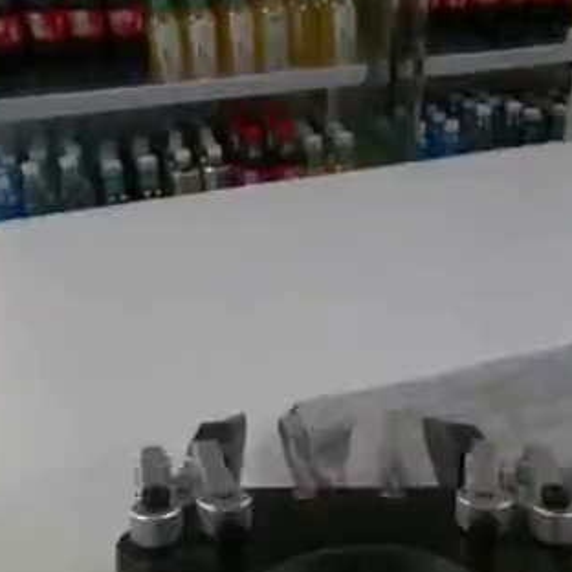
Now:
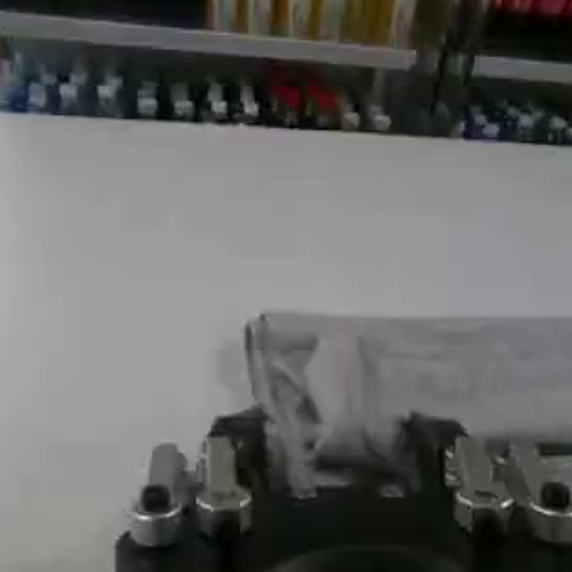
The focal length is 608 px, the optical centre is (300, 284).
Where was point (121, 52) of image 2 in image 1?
[76, 120]
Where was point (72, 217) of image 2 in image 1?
[76, 328]
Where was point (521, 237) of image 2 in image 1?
[519, 254]
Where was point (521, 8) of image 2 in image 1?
[458, 4]
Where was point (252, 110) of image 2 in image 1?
[215, 152]
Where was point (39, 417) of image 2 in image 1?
[97, 564]
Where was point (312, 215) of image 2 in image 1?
[312, 275]
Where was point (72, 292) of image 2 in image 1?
[96, 413]
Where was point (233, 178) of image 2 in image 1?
[225, 250]
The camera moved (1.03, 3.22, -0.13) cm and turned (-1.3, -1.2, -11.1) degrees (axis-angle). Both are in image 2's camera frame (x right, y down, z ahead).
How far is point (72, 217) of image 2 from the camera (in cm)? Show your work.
Match in image 1: (76, 328)
Lens distortion: small
With the camera's turn undone = (76, 328) rotated by (1.3, 1.2, 11.1) degrees = (87, 272)
Parallax in y = 272 - 217 = 55 px
Pixels from centre = 272 - 284 = -12 px
Depth = (focal length × move down - pixels from centre × move ahead) / parallax = (608 × 3.22 - (-12) × (-0.13)) / 55 = (1957.76 - 1.56) / 55 = 1956.2 / 55 = 35.6 cm
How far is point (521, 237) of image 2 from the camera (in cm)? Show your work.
Match in image 1: (519, 254)
Lens distortion: small
With the camera's turn undone = (519, 254) rotated by (1.3, 1.2, 11.1) degrees = (537, 284)
Parallax in y = 284 - 237 = 47 px
Pixels from centre = 284 - 284 = 0 px
Depth = (focal length × move down - pixels from centre × move ahead) / parallax = (608 × 3.22 - 0 × (-0.13)) / 47 = (1957.76 - 0) / 47 = 1957.76 / 47 = 41.7 cm
